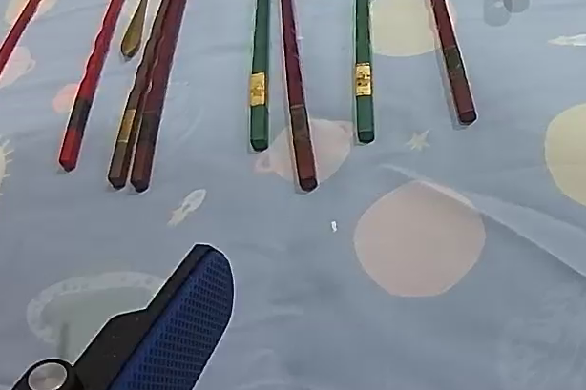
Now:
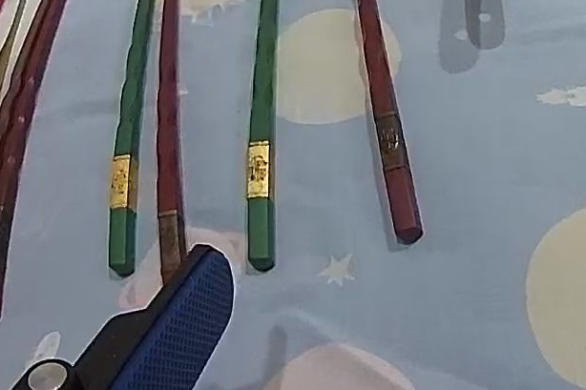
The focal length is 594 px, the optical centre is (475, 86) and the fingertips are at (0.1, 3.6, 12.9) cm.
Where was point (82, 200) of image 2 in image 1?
[220, 108]
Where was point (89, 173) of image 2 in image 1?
[225, 90]
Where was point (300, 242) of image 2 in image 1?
[390, 126]
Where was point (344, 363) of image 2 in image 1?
[423, 192]
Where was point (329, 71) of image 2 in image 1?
[406, 27]
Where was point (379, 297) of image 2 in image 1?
[447, 156]
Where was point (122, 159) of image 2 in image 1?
[258, 75]
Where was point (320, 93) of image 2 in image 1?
[400, 40]
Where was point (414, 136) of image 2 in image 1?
[468, 62]
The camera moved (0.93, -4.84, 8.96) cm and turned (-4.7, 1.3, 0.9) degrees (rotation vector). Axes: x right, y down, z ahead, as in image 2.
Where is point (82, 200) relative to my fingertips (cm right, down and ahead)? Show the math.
In image 1: (220, 108)
Lens distortion: too large to triangulate
Depth by eye ~ 16.5 cm
Right of the camera ~ -13.2 cm
Down from the camera ~ 3.8 cm
From the fingertips = (right, down, depth) - fingertips = (-13.2, 3.8, 16.5) - (0.1, 3.6, 12.9) = (-13.3, 0.2, 3.6) cm
Would the fingertips close on that exact spot? no
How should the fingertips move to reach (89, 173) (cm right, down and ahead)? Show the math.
In image 1: (225, 90)
Lens distortion: too large to triangulate
Depth by eye ~ 17.2 cm
Right of the camera ~ -13.4 cm
Down from the camera ~ 3.0 cm
From the fingertips = (right, down, depth) - fingertips = (-13.4, 3.0, 17.2) - (0.1, 3.6, 12.9) = (-13.5, -0.6, 4.3) cm
Would the fingertips close on that exact spot? no
